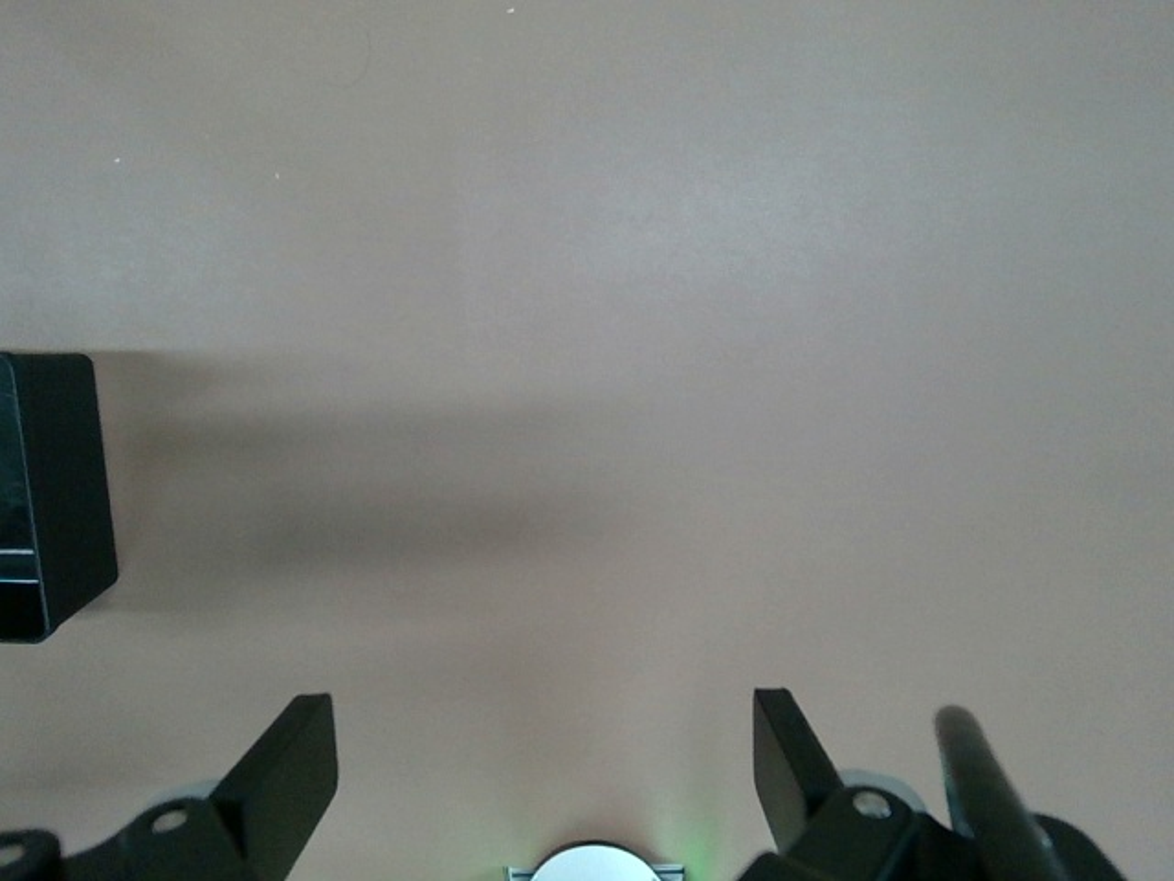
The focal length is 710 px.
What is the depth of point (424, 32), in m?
0.578
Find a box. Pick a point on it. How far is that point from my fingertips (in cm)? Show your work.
Where the fingertips would meet: pixel (544, 702), depth ≈ 16.4 cm
Box: pixel (46, 487), depth ≈ 56.9 cm
Forward = object depth − fingertip depth = 56.9 − 16.4 = 40.5 cm
Right of the fingertips ≈ -43.0 cm
Down from the fingertips ≈ -2.4 cm
Distance = √(forward² + right² + down²) = √(40.5² + (-43.0)² + (-2.4)²) = 59.1 cm
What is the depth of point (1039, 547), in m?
0.655
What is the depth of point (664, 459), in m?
0.646
